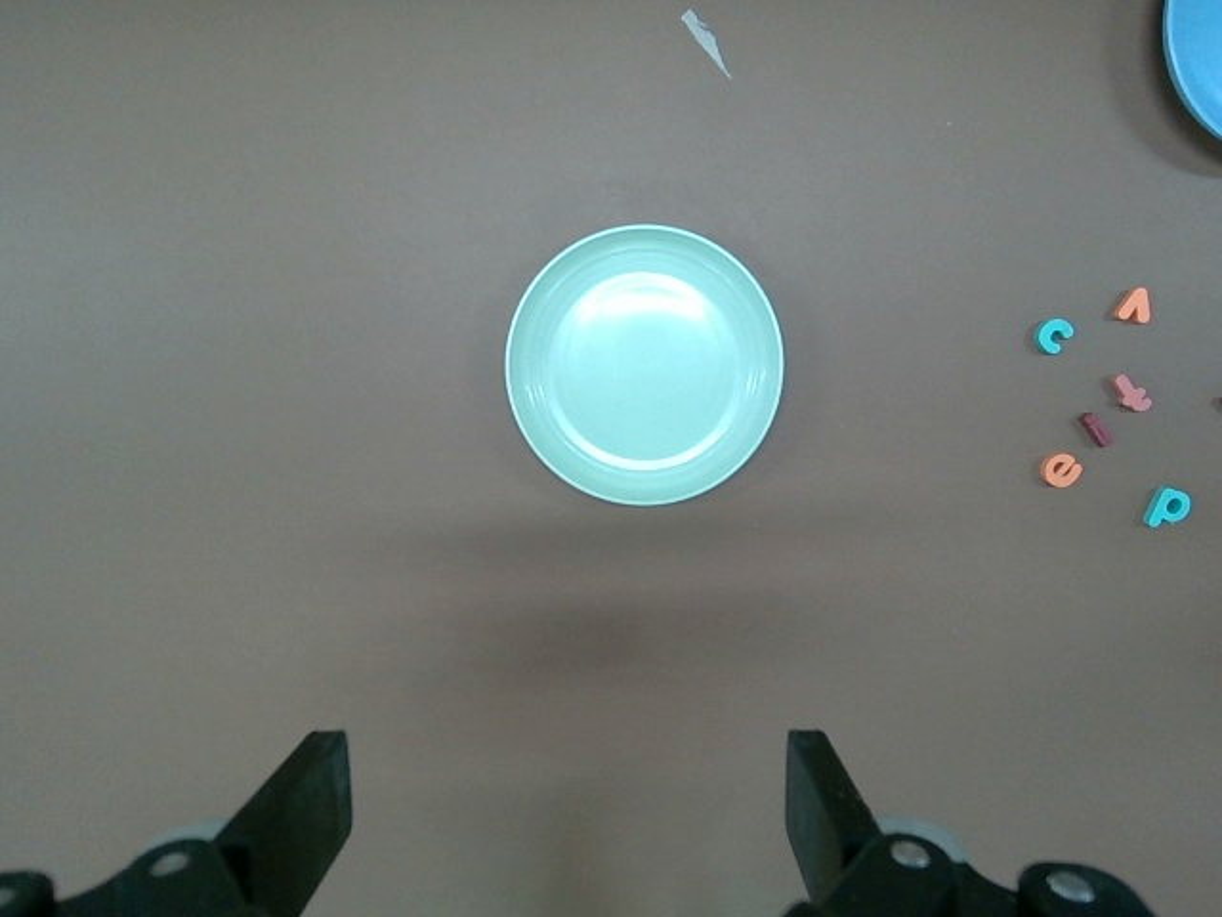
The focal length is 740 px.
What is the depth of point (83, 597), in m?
0.582
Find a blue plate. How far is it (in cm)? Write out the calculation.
Location: (642, 352)
Opposite edges: (644, 226), (644, 505)
Size in the image = 505 − 226 = 279 px
Real size ≈ 19.7 cm
Distance from the camera = focal length × real size ÷ size in the image = 740 × 19.7 ÷ 279 = 52.3 cm
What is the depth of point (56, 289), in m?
0.548
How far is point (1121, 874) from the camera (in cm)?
60.1
